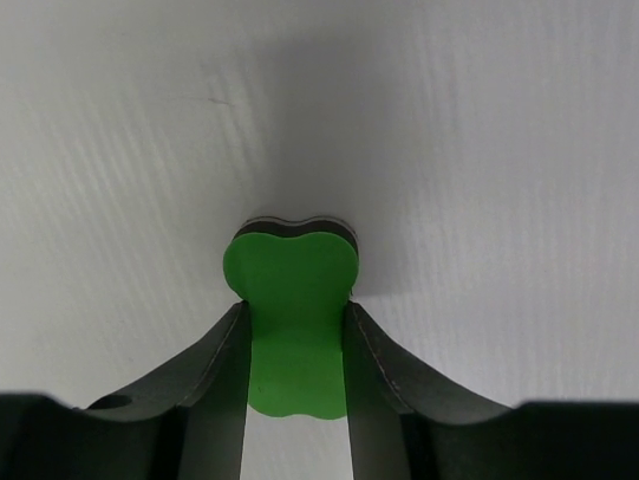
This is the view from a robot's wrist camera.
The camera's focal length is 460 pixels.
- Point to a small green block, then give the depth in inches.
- (291, 271), 5.6 inches
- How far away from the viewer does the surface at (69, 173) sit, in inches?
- Roughly 5.7 inches.
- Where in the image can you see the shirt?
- No shirt visible.
